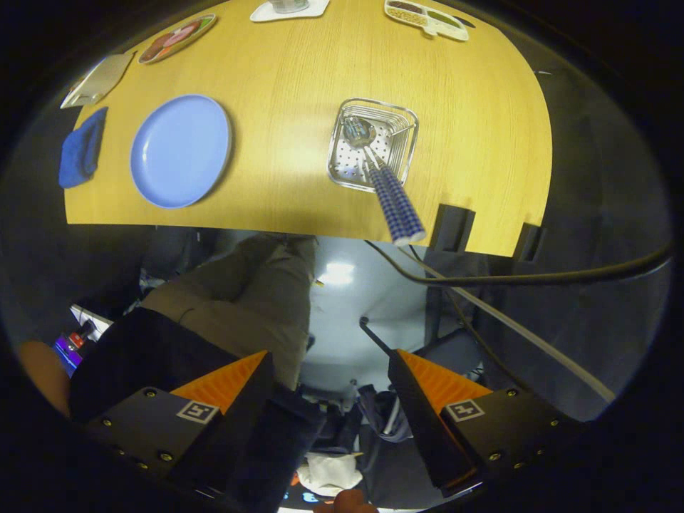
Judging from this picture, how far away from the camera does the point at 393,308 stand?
1.272 metres

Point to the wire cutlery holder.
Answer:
(374,145)

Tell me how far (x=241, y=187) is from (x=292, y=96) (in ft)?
0.546

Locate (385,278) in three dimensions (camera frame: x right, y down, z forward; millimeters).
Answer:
(225, 128, 1197)

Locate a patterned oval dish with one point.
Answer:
[177, 38]

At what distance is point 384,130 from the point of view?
0.261 metres

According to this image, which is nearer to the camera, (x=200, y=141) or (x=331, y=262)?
(x=200, y=141)

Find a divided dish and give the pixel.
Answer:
(426, 18)

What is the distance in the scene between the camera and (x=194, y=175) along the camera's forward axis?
10.94 inches

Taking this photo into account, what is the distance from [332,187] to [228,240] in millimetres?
880

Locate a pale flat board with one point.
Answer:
(97, 80)

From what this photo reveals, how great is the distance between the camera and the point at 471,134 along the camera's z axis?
10.08 inches

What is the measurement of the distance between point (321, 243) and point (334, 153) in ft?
2.789

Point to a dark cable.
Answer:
(534, 276)

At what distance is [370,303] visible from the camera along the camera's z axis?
4.138 feet

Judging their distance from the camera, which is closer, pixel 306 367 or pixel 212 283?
pixel 212 283

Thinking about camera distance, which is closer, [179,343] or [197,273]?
[179,343]

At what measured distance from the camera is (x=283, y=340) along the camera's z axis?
1.106 feet

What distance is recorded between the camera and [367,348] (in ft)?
4.637

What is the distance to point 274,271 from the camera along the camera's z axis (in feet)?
1.827

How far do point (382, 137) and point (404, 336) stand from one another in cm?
137.3

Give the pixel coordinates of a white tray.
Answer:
[267,13]

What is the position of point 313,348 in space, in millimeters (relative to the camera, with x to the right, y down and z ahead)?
(-182, 689, 1420)
